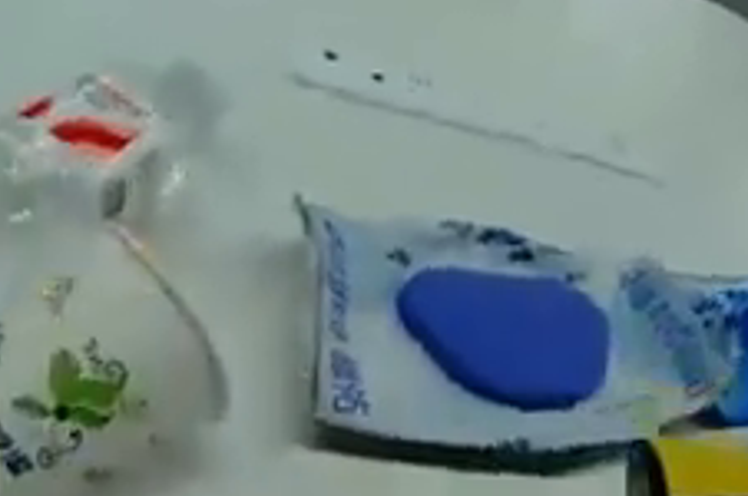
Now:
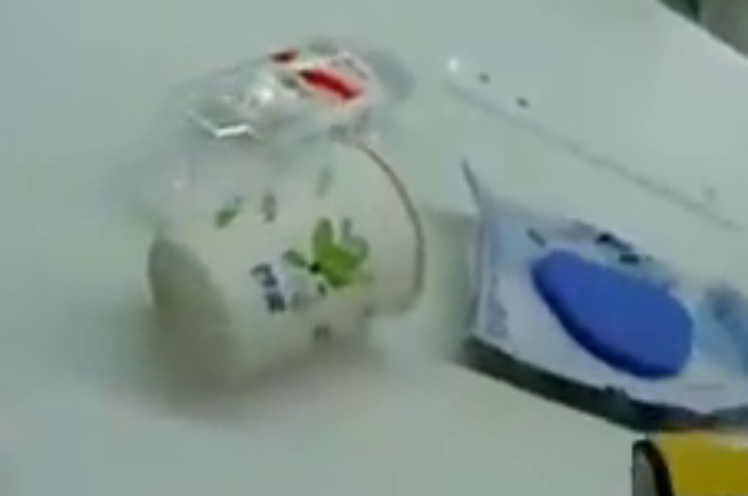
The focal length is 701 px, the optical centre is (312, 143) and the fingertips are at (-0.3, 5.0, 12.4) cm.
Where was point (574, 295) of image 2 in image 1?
[451, 325]
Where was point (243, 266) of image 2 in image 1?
out of view
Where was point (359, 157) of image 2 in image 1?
[110, 250]
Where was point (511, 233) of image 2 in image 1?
[364, 262]
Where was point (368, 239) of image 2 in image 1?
[126, 360]
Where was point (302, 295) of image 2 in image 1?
[51, 448]
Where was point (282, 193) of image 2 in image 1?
[12, 320]
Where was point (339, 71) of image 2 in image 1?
[106, 116]
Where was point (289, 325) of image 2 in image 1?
[46, 482]
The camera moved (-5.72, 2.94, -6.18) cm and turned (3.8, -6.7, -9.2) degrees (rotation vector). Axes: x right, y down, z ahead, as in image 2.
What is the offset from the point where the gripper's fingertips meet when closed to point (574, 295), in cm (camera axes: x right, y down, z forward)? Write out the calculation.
In image 1: (451, 325)
Lens distortion: significant, but it mostly cancels in the depth
With the camera's turn undone = (451, 325) rotated by (-3.8, 6.7, 9.2) degrees = (505, 409)
Shift in y = 409 - 295 = 114 px
Pixels from centre = 409 - 143 = 266 px
Depth = (focal length * move down - pixels from centre * move ahead) / shift = (701 * 2.94 - 266 * (-6.18)) / 114 = (2060.94 - (-1643.88)) / 114 = 3704.82 / 114 = 32.5 cm
Right of the camera: about 13.0 cm
Down from the camera: about 7.6 cm
From the fingertips = (right, down, depth) - fingertips = (13.0, 7.6, 32.5) - (-0.3, 5.0, 12.4) = (13.3, 2.6, 20.1) cm
Between the fingers? no
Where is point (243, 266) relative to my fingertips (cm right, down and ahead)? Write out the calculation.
In image 1: out of view, so can't triangulate
Depth by eye: about 21.6 cm
Right of the camera = (x - centre x) * depth / focal length = (243 - 312) * 21.6 / 701 = -2.1 cm
Down from the camera = (y - centre y) * depth / focal length = (266 - 143) * 21.6 / 701 = 3.8 cm
From the fingertips = (right, down, depth) - fingertips = (-2.1, 3.8, 21.6) - (-0.3, 5.0, 12.4) = (-1.8, -1.2, 9.2) cm
Between the fingers? no
